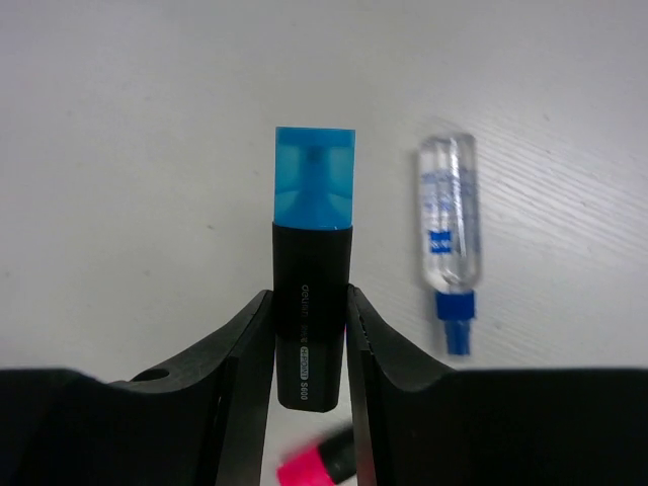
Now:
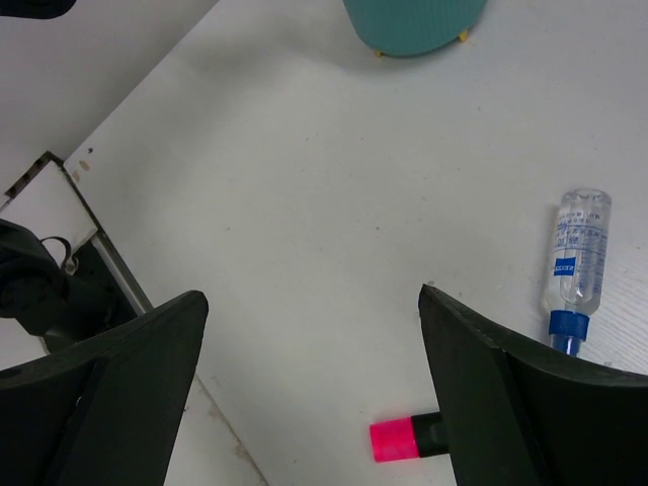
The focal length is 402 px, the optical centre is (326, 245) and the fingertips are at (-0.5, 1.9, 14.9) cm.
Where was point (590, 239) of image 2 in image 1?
[462, 201]
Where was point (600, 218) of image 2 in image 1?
[468, 169]
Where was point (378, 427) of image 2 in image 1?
[285, 467]
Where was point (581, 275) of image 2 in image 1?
[460, 251]
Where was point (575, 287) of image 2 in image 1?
[456, 266]
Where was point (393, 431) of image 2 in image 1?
[302, 467]
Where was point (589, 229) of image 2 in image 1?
[459, 188]
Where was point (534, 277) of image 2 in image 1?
[408, 247]
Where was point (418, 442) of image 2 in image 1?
[330, 472]
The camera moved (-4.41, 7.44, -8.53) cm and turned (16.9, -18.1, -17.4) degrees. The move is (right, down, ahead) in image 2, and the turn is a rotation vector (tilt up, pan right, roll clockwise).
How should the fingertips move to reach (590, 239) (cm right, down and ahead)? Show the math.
In image 1: (462, 201)
Lens distortion: small
Without the rotation = (462, 201) rotated by (-16.9, 18.1, 17.4) degrees = (621, 398)
Parallax in y = 398 - 239 = 159 px
Pixels from centre = 398 - 245 = 153 px
Depth = (focal length · move down - pixels from centre · move ahead) / parallax = (402 · 7.44 - 153 · (-8.53)) / 159 = (2990.88 - (-1305.09)) / 159 = 4295.97 / 159 = 27.0 cm
Right of the camera ≈ 18.1 cm
Down from the camera ≈ -0.4 cm
Offset = (right, down, depth) - fingertips = (18.1, -0.4, 27.0) - (-0.5, 1.9, 14.9) = (18.6, -2.3, 12.1) cm
Between the fingers? no
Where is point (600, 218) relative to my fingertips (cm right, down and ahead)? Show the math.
In image 1: (468, 169)
Lens distortion: small
Without the rotation = (468, 169) rotated by (-16.9, 18.1, 17.4) degrees = (636, 362)
Parallax in y = 362 - 218 = 144 px
Pixels from centre = 362 - 245 = 117 px
Depth = (focal length · move down - pixels from centre · move ahead) / parallax = (402 · 7.44 - 117 · (-8.53)) / 144 = (2990.88 - (-998.01)) / 144 = 3988.89 / 144 = 27.7 cm
Right of the camera ≈ 19.2 cm
Down from the camera ≈ -1.9 cm
Offset = (right, down, depth) - fingertips = (19.2, -1.9, 27.7) - (-0.5, 1.9, 14.9) = (19.7, -3.8, 12.8) cm
Between the fingers? no
